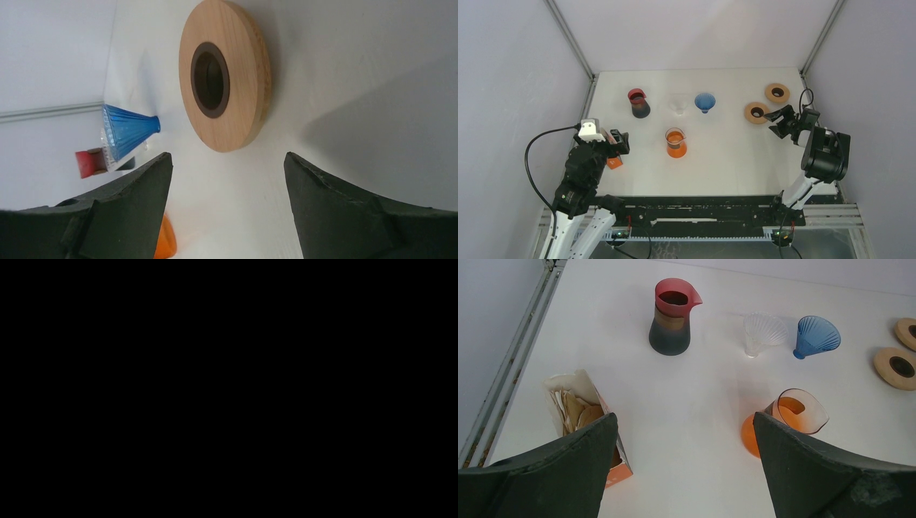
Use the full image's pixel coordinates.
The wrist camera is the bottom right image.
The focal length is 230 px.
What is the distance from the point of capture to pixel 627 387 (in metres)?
0.445

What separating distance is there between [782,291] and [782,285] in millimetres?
30

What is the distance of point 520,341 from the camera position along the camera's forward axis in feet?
1.607

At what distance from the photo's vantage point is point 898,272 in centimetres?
68.1

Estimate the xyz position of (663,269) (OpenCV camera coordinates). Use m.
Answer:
(-0.067, -0.326, 0.625)

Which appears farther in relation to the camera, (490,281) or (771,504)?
(490,281)

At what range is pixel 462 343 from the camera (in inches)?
14.86

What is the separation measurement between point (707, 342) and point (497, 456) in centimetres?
43.5

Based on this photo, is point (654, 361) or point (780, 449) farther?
point (654, 361)

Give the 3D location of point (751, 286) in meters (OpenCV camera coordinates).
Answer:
(0.177, -0.287, 0.646)

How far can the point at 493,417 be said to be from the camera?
0.411m

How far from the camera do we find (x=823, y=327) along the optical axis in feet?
1.661

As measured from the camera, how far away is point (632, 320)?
52.5 cm

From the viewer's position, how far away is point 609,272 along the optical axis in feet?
1.925

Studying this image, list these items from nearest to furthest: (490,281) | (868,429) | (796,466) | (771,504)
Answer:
1. (796,466)
2. (771,504)
3. (490,281)
4. (868,429)

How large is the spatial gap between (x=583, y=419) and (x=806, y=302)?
2.136ft

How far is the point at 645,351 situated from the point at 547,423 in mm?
226
